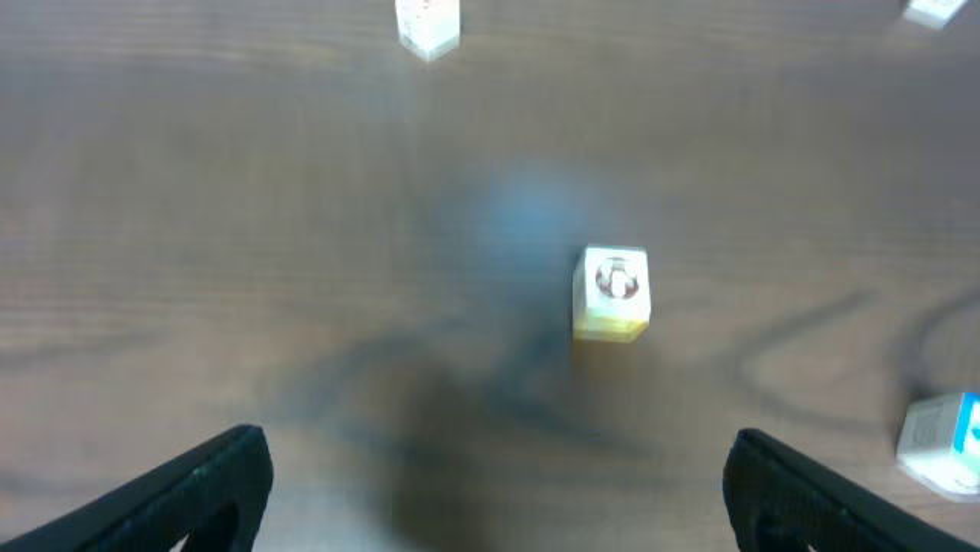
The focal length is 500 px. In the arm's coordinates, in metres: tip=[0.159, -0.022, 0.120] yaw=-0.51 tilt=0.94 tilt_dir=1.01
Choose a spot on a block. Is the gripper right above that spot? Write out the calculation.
Block: at (610, 284)
Going straight down, the gripper lands at: (470, 498)
Error right in the picture ~ 0.061 m
Error up in the picture ~ 0.088 m
Picture right, in the arm's axes = (cos(yaw), sin(yaw)) = (cos(-0.51), sin(-0.51)) = (0.873, -0.488)
Picture up, in the arm's axes = (-sin(yaw), cos(yaw)) = (0.488, 0.873)
Move = error right * picture right + error up * picture up = 0.061 * (0.873, -0.488) + 0.088 * (0.488, 0.873) = (0.096, 0.047) m
Goal = tip + move = (0.159, -0.022) + (0.096, 0.047) = (0.255, 0.025) m
Length of the move = sqrt(0.096**2 + 0.047**2) = 0.107 m
Lined up (within 0.02 m)? 0.107 >= 0.02, so no
